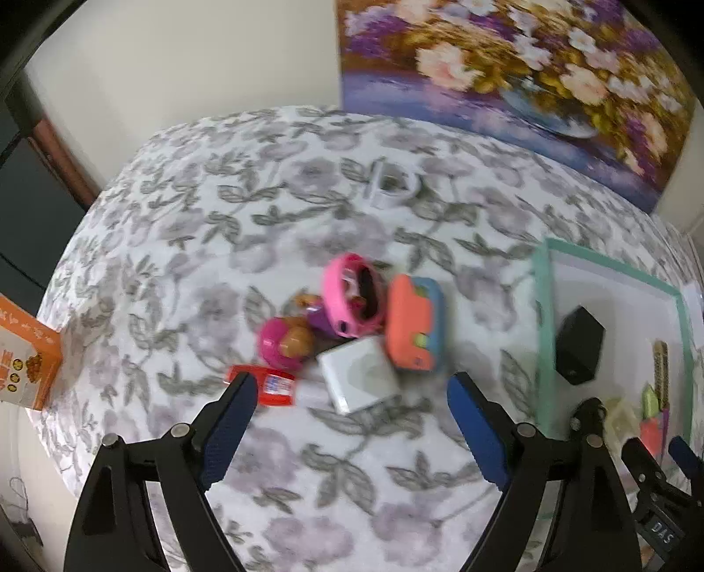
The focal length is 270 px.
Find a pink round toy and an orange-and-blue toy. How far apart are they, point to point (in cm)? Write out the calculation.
Pink round toy: pixel (284, 342), depth ≈ 16.8 cm
Orange-and-blue toy: pixel (414, 326), depth ≈ 18.1 cm
Difference in the image plane ≈ 8.6 cm
Depth difference = 18.1 − 16.8 = 1.3 cm
Straight-line distance = √(difference in the image plane² + depth difference²) = √(8.6² + 1.3²) = 8.7 cm
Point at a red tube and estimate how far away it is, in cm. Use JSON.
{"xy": [268, 387], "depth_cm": 17.1}
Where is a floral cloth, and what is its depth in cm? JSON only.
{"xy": [210, 246], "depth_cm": 24.9}
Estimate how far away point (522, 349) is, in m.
0.185
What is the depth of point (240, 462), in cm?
16.6
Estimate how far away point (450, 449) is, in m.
0.162
